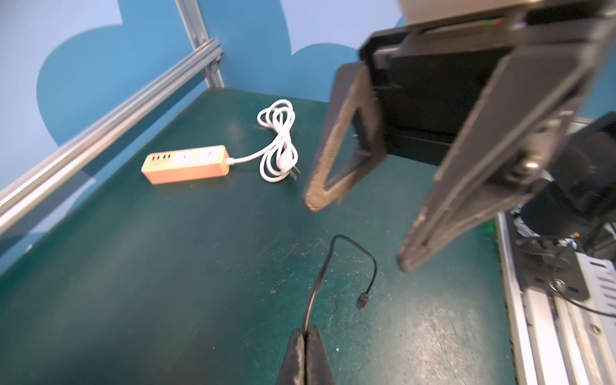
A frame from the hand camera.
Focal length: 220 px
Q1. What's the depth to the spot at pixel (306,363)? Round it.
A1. I'd estimate 0.07 m.

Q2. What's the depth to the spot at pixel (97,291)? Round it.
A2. I'd estimate 0.30 m.

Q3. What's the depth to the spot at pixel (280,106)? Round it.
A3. I'd estimate 0.53 m.

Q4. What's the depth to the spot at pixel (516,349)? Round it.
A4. I'd estimate 0.25 m.

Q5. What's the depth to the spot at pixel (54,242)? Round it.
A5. I'd estimate 0.35 m.

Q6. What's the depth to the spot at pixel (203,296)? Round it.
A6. I'd estimate 0.29 m.

